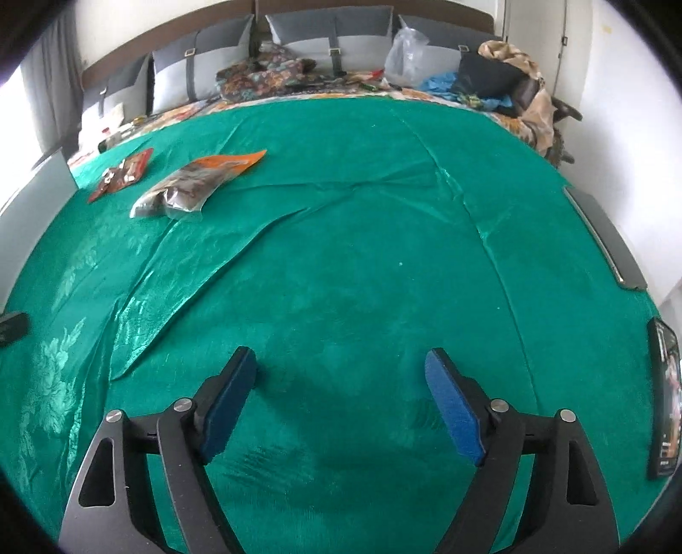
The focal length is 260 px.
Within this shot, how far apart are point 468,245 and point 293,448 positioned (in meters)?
0.161

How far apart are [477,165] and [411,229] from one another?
159 millimetres

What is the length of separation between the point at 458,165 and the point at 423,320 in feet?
0.653

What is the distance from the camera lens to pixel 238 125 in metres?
0.334

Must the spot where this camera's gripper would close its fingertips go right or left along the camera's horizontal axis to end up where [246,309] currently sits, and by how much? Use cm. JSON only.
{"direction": "left", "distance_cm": 5.1}

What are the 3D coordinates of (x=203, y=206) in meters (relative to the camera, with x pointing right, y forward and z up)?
(-0.114, 0.197, 0.064)

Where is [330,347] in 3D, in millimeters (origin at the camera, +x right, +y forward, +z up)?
(-3, 123, -32)

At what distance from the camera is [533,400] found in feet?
0.322

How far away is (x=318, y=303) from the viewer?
0.454ft

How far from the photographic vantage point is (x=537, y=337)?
12.0cm

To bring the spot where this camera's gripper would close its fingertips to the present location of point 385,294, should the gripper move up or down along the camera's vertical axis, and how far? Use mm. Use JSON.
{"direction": "up", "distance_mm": 29}

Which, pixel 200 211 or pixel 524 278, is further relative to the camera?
pixel 200 211

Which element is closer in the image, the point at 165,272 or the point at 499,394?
the point at 499,394

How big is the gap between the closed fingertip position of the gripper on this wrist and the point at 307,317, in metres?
0.025

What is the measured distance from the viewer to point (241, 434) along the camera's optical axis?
9.6 cm

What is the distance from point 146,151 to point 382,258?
1.226 ft

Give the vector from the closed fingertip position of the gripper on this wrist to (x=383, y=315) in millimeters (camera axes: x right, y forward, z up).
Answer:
(22, 4, 19)

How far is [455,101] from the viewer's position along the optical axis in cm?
75.7

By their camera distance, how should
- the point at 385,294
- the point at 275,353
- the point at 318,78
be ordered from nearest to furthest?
the point at 275,353 → the point at 385,294 → the point at 318,78

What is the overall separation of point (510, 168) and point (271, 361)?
33.1 cm

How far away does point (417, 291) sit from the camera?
0.142 metres

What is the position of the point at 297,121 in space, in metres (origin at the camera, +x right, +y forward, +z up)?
(-0.059, 0.328, 0.232)

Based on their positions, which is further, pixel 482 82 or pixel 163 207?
pixel 482 82

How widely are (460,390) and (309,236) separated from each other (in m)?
0.129

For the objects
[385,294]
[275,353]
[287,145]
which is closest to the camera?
[275,353]

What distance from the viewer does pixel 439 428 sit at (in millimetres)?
97

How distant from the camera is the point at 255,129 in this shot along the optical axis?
31.6 cm
